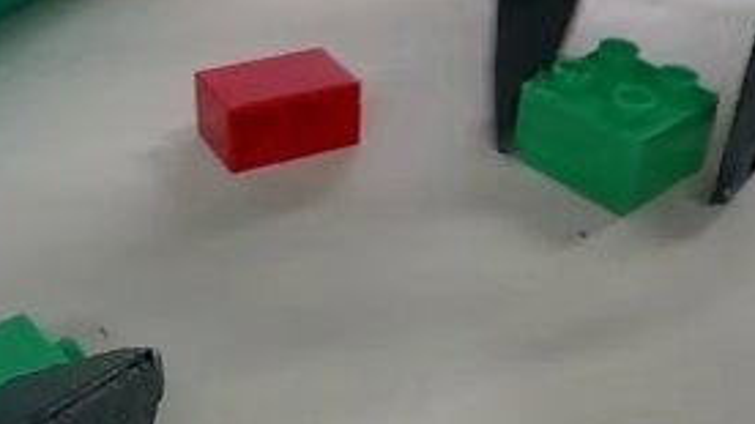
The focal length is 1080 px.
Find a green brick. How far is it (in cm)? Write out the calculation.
Pixel: (614, 124)
Endpoints: (536, 76), (698, 168)
Span in the image = sqrt((698 - 536)^2 + (168 - 76)^2) = 186 px
Real span: about 4.2 cm
Distance = focal length * real span / span in the image = 1080 * 4.2 / 186 = 24.4 cm
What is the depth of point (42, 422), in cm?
7.5
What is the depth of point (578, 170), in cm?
23.3
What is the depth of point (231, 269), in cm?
20.6
